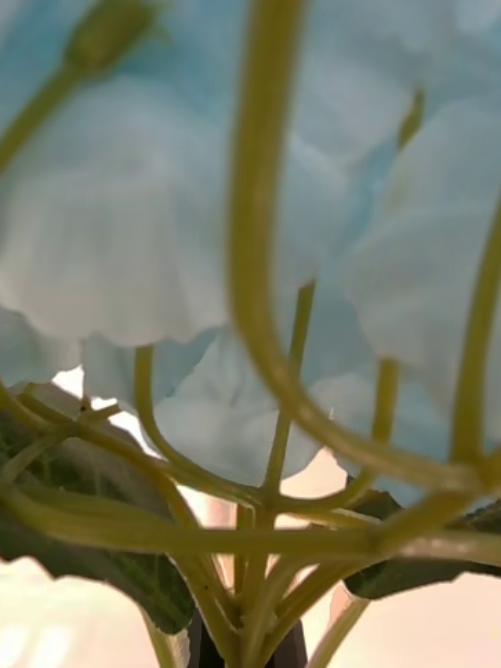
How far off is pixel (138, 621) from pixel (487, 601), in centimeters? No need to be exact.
Between pixel (487, 601) and pixel (138, 621), the distance is 23 centimeters.
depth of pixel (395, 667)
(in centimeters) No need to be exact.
From the viewpoint of this photo, pixel (395, 667) is 39 centimeters away.
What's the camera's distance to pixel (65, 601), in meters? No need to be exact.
Pixel (65, 601) lies at roughly 0.32 meters from the camera.
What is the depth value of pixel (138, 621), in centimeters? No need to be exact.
Pixel (138, 621) sits 30 centimeters from the camera.
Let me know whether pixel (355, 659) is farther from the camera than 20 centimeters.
yes
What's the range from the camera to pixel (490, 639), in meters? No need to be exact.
Pixel (490, 639) is at a depth of 0.37 meters.
